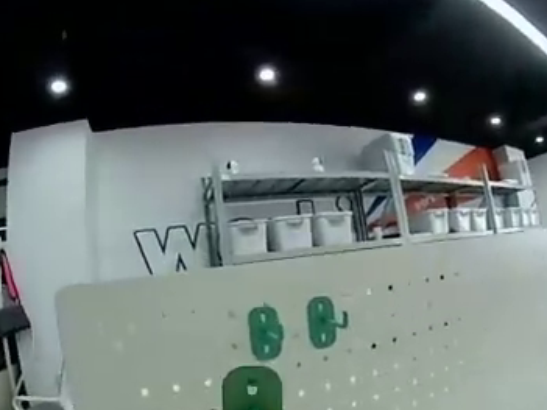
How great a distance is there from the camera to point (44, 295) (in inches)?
74.35

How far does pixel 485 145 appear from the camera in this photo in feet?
14.49

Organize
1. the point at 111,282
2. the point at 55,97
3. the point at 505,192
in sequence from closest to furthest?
the point at 111,282
the point at 55,97
the point at 505,192

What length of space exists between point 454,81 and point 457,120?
39.23 inches

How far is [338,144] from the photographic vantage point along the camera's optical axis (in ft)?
11.04

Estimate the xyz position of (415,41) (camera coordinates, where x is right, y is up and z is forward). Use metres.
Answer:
(1.355, 1.614, 2.676)

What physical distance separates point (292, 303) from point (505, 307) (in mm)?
322

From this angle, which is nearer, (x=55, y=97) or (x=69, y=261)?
(x=69, y=261)

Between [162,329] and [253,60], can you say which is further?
[253,60]

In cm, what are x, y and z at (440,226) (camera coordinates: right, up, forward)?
(160.1, -15.0, 287.8)

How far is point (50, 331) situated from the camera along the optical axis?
1829 mm

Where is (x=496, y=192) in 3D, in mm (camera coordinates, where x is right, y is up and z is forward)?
(3063, 314, 3797)

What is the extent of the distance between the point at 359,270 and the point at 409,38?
123.03 inches

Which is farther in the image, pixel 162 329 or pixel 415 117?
pixel 415 117

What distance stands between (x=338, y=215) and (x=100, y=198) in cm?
192.8

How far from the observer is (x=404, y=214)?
258.1 centimetres

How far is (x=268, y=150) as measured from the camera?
308.4cm

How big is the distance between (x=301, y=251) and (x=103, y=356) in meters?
2.11

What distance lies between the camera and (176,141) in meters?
2.84

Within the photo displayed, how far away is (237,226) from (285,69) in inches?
65.24

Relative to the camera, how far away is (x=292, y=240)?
7.519ft

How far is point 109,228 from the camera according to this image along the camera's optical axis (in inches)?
96.35

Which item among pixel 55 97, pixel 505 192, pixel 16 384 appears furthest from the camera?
pixel 505 192
